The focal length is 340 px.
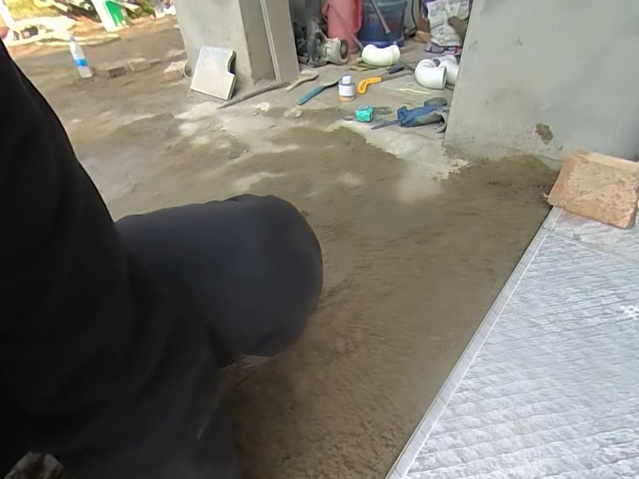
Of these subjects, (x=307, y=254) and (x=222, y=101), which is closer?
(x=307, y=254)

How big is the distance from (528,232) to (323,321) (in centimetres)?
46.6

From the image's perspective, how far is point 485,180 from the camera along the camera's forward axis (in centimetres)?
87.4

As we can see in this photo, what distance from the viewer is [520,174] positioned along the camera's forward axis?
0.83 meters

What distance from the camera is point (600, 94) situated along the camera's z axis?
74.8 centimetres

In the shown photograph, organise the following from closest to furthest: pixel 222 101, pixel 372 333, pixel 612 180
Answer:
pixel 372 333 < pixel 612 180 < pixel 222 101

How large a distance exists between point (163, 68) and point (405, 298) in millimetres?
2190

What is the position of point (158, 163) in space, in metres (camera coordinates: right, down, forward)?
(-0.544, -0.257, 1.149)

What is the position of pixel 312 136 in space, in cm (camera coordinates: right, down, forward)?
(-2.6, -36.9, 120.6)

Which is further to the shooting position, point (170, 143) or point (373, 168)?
point (170, 143)

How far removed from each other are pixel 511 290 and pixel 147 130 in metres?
1.43

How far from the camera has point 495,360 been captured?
18.88 inches

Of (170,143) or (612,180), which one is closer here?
(612,180)

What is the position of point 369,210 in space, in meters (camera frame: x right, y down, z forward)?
(0.131, -0.075, 0.886)

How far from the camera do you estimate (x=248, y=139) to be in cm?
124.1

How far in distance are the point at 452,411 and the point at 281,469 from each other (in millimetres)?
226

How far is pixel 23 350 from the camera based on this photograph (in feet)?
0.59

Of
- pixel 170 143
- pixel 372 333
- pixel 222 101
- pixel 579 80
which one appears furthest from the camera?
pixel 222 101

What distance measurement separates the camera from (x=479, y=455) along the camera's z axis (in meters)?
0.39

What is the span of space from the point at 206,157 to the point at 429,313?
924 mm

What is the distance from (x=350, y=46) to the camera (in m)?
1.66

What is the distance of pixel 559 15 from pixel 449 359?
79.1 centimetres

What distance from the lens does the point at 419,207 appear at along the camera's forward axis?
86.9 centimetres
